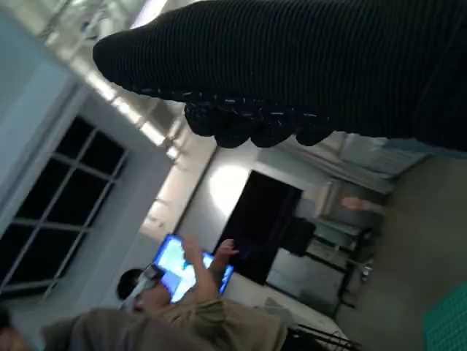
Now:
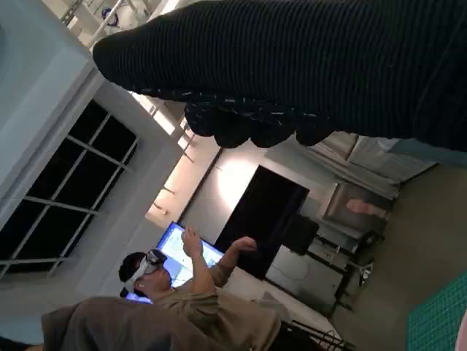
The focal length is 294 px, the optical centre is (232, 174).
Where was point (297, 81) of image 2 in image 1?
on the gripper
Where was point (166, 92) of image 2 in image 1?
on the gripper
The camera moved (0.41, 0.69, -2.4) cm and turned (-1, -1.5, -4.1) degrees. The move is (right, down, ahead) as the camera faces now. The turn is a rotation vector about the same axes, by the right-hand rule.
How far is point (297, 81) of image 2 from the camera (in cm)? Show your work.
In image 1: it moves with the camera, so can't triangulate
Depth ≈ 6.6 cm
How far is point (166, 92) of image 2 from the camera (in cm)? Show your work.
In image 1: it moves with the camera, so can't triangulate
Depth ≈ 8.3 cm
